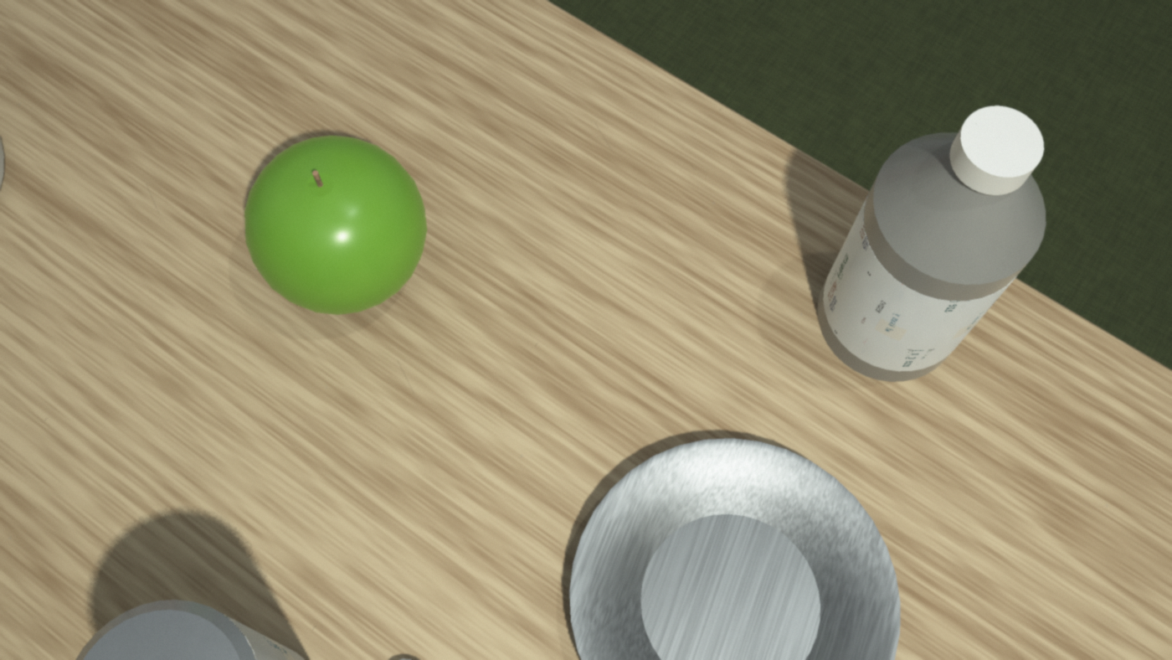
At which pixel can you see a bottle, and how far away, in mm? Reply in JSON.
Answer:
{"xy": [935, 245], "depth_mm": 440}

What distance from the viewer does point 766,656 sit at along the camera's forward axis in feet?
1.629

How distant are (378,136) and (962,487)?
0.341 metres

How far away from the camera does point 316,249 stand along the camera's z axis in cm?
49.6

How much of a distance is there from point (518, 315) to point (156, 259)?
18.5cm

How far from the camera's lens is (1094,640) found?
19.86 inches

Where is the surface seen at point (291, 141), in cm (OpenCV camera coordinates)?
(-15.4, -9.9, 59.7)

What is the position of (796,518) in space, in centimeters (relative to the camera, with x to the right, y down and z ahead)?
(9.5, 8.5, 51.5)

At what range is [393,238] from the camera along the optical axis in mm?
509

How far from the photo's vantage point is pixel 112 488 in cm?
52.5

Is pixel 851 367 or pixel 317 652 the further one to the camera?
pixel 851 367

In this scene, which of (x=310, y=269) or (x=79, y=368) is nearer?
(x=310, y=269)

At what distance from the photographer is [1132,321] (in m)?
1.579

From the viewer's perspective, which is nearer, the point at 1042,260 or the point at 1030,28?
the point at 1042,260

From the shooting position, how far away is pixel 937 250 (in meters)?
0.441

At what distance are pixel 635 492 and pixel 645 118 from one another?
0.682 ft

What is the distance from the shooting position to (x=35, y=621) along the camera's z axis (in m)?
0.502

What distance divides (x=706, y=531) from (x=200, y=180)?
0.313m
